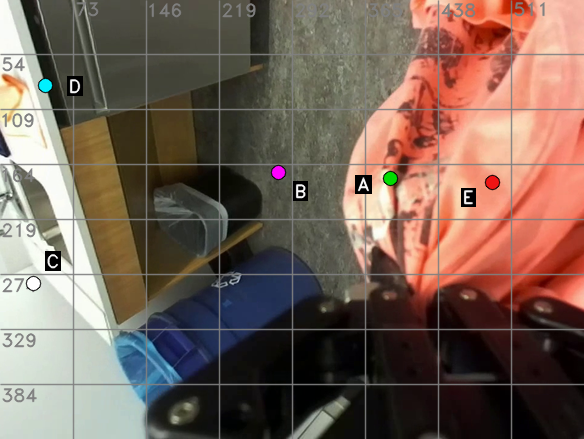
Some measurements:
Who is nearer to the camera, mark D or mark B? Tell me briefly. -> Mark D, it seems.
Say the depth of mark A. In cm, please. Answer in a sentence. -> Its depth is about 15 cm.
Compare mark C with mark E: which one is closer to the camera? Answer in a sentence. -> Mark E is closer.
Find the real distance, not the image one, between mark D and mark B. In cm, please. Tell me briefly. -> About 112 cm.
